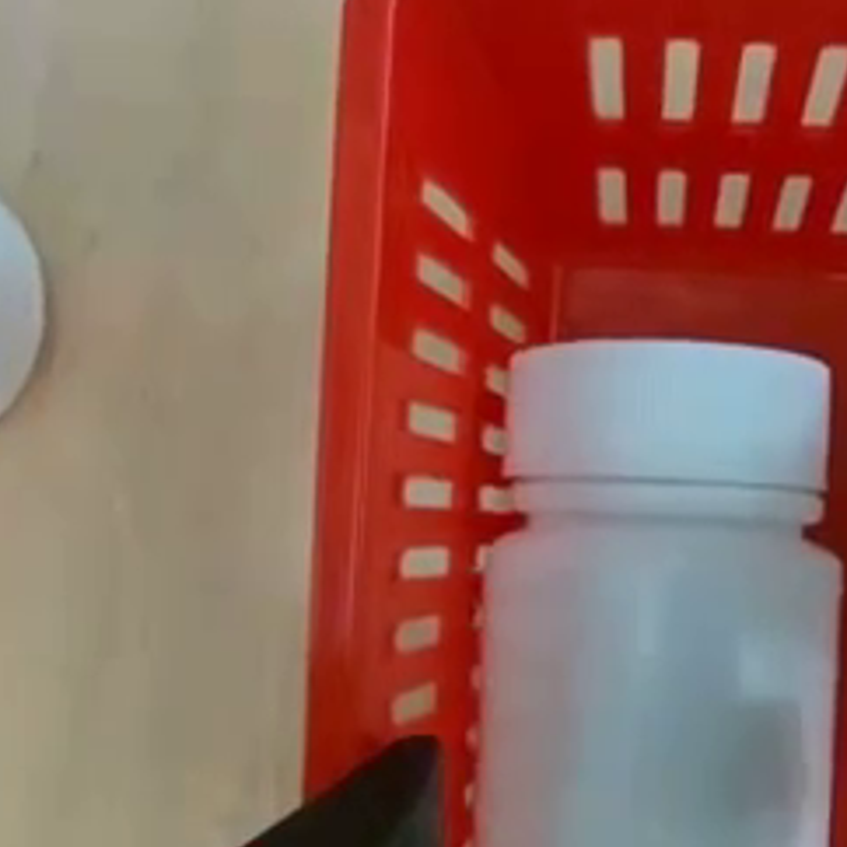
<question>Edge to edge, how wide is the round cap seen at (635, 411)? Answer in mm. Answer in a sentence.</question>
<answer>The real-world width of the round cap seen at (635, 411) is close to 14 millimeters.</answer>
<question>What length does the round cap seen at (635, 411) have? Answer in mm. Answer in a sentence.</question>
<answer>The real-world length of the round cap seen at (635, 411) comes to approximately 33 millimeters.</answer>
<question>So how far away from us is the round cap seen at (635, 411) in this picture? Answer in mm. Answer in a sentence.</question>
<answer>The depth of the round cap seen at (635, 411) is 112 millimeters.</answer>
<question>what is distance between the round cap seen at (635, 411) and the bottle seen at (659, 586)
Answer in mm. Answer in a sentence.</question>
<answer>Measured in 3D, the distance from the round cap seen at (635, 411) to the bottle seen at (659, 586) is 17 millimeters.</answer>
